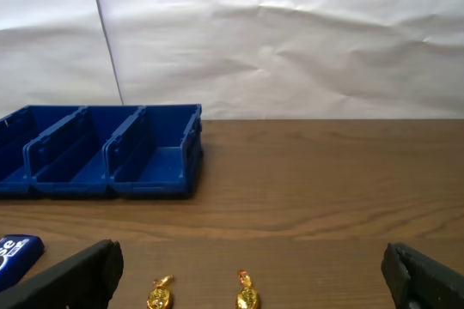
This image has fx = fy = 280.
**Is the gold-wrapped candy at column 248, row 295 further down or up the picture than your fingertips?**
Down

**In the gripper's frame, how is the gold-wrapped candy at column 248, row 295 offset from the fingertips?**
Left: 8 millimetres, down: 152 millimetres, forward: 87 millimetres

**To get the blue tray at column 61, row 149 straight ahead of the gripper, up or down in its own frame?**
Down

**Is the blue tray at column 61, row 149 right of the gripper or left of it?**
Left

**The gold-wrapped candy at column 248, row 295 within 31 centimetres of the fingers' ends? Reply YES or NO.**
YES

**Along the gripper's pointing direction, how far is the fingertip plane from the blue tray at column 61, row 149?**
~280 millimetres

